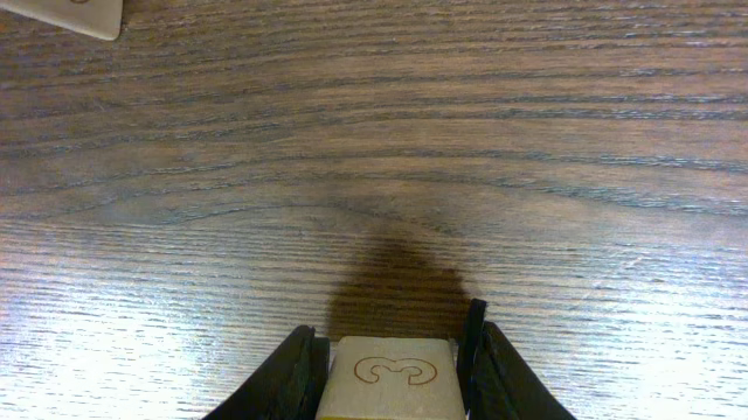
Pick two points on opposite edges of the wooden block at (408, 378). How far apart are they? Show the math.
Real size ≈ 2.8 cm
Opposite edges: (330, 378), (456, 378)
Size in the image = 456 − 330 = 126 px
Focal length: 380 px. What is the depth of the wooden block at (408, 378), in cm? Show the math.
Distance from the camera = focal length × real size / size in the image = 380 × 2.8 / 126 = 8.4 cm
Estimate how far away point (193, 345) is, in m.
0.107
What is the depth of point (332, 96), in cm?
9.0
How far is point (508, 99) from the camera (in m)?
0.086
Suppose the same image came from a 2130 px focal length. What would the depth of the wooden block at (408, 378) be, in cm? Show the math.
Distance from the camera = focal length × real size / size in the image = 2130 × 2.8 / 126 = 47.3 cm
